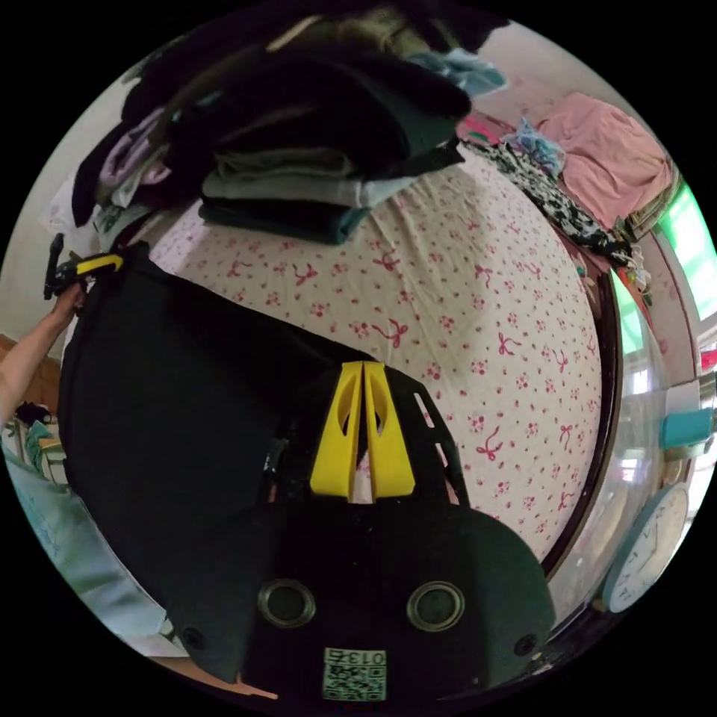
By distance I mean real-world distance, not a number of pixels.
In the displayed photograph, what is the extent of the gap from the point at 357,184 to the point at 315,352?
0.146 metres

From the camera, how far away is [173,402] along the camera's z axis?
0.166 m

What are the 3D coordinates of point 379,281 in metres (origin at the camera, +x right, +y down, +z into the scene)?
(0.020, -0.078, 0.190)

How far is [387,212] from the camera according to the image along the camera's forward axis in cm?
21.2

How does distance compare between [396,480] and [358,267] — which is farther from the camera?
[358,267]

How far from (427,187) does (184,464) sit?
17.89 inches

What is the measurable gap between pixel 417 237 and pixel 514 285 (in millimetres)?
124

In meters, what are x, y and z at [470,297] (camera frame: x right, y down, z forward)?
(0.112, -0.066, 0.186)

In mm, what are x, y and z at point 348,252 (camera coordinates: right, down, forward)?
(-11, -115, 199)

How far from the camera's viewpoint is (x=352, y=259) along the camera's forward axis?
0.646ft

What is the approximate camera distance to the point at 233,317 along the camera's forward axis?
0.179m

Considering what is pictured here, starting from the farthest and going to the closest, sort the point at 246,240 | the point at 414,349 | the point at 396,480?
the point at 246,240, the point at 414,349, the point at 396,480

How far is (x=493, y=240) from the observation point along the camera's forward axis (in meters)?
0.205

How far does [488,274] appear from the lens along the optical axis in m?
0.193

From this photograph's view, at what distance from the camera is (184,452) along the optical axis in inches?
6.08

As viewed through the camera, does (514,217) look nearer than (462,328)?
No

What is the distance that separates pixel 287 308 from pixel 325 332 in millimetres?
46

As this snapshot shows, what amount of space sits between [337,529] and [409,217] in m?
0.281

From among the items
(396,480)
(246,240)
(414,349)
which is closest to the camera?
(396,480)

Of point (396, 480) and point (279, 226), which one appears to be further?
point (279, 226)

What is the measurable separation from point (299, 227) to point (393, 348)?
160 mm

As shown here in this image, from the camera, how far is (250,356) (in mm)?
173

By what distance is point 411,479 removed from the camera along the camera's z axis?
60mm
